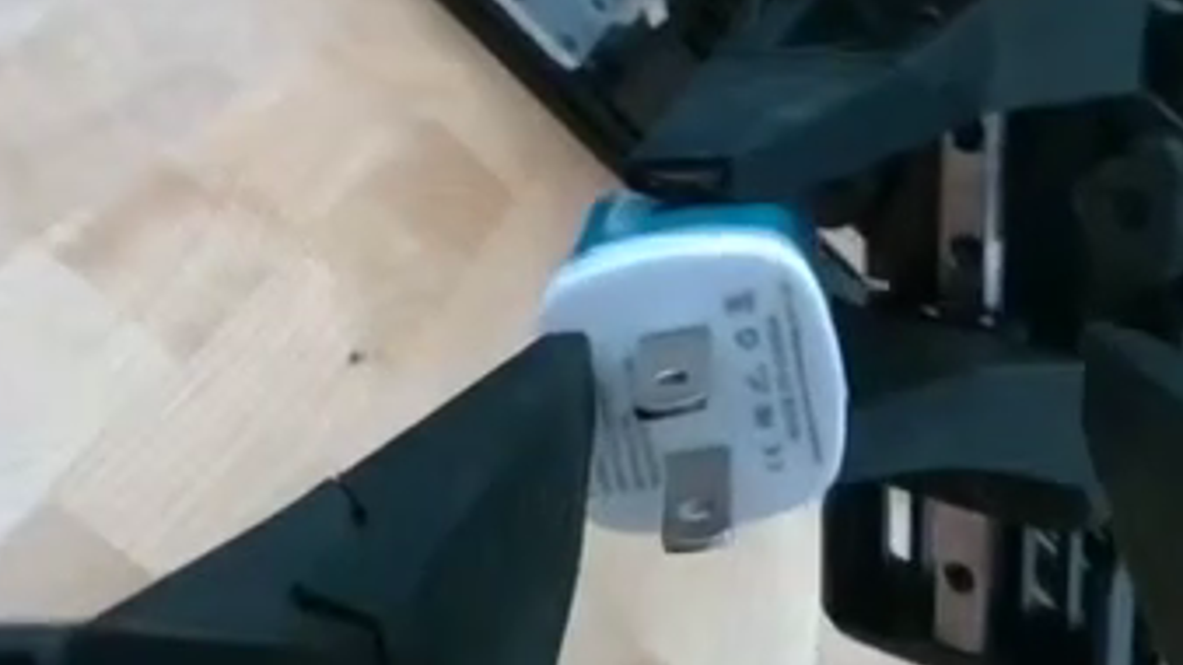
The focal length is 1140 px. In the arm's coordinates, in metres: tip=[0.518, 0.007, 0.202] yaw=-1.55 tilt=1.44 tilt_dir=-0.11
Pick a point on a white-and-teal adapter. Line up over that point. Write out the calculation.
White-and-teal adapter: at (687, 288)
Where the gripper would land: (804, 394)
Error right in the image ≈ -0.015 m
Error up in the image ≈ 0.003 m
Image right, in the arm's axes = (cos(yaw), sin(yaw)) = (cos(-1.55), sin(-1.55)) = (0.021, -1.000)
Image up, in the arm's axes = (-sin(yaw), cos(yaw)) = (1.000, 0.021)
Move = error right * image right + error up * image up = -0.015 * (0.021, -1.000) + 0.003 * (1.000, 0.021) = (0.003, 0.015) m
New position = tip + move = (0.518, 0.007) + (0.003, 0.015) = (0.521, 0.022) m
Length of the move = sqrt(0.003^2 + 0.015^2) = 0.015 m
Lined up before moving (within 0.02 m)? 0.015 < 0.02, so yes
